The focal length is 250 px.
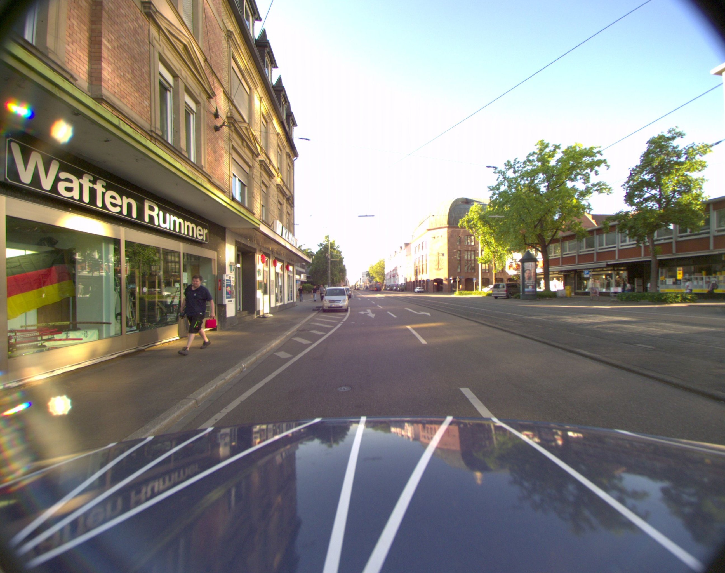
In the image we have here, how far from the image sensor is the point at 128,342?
205 inches

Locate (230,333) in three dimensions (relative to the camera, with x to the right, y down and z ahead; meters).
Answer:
(-4.76, 1.56, 9.07)

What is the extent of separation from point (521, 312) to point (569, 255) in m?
26.3

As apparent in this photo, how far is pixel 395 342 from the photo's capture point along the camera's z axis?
7.48 meters

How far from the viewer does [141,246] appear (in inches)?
220

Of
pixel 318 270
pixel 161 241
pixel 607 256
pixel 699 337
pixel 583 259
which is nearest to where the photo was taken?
pixel 161 241

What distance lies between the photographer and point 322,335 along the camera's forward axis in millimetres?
8907

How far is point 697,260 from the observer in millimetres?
22304

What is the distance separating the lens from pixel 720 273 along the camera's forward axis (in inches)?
826

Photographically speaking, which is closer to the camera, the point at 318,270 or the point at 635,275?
the point at 635,275

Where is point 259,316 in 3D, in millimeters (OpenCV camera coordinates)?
(-5285, 1337, 12843)

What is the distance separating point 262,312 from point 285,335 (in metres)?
5.13

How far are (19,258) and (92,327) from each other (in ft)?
4.96

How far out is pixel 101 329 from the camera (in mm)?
4996

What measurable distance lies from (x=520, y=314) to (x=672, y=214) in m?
18.2

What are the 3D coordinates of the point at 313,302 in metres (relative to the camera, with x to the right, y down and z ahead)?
(-5.31, 1.40, 26.98)

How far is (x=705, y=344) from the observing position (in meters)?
6.18

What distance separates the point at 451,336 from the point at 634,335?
509 centimetres

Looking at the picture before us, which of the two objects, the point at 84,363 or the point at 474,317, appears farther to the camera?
the point at 474,317

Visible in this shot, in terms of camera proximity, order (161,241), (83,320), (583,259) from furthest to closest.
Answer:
(583,259) > (161,241) > (83,320)

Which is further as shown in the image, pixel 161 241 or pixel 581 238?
pixel 581 238

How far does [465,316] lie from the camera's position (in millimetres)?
12392

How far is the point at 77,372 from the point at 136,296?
1.66 meters
